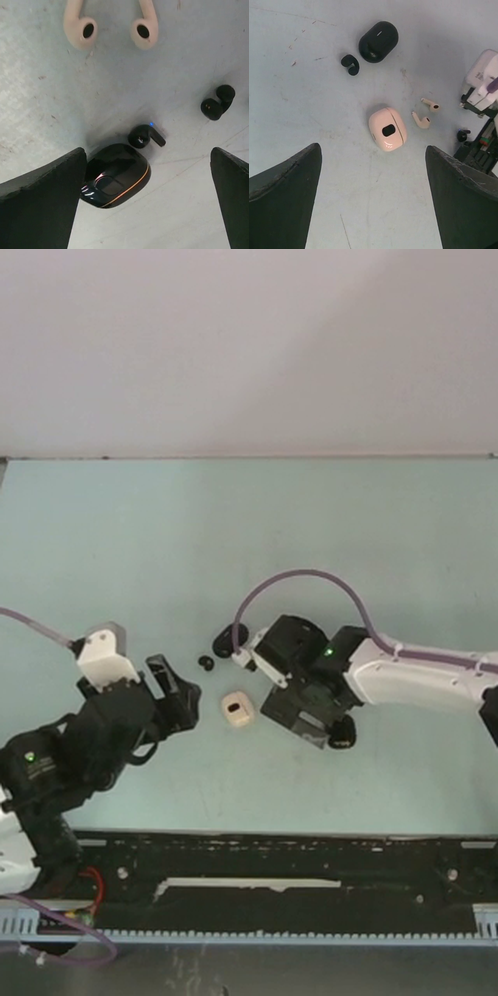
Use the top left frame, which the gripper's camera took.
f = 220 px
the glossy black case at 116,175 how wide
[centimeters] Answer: approx. 4.9 cm
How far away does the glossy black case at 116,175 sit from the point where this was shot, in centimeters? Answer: approx. 15.0 cm
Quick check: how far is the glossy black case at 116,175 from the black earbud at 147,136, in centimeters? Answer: approx. 3.4 cm
